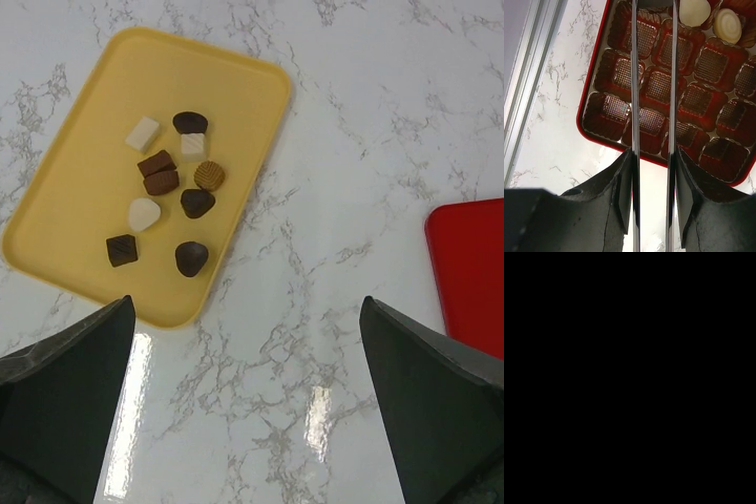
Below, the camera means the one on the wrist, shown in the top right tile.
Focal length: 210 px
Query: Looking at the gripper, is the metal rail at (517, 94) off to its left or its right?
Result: left
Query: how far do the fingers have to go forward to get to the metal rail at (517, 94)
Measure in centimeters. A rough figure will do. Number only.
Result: 12
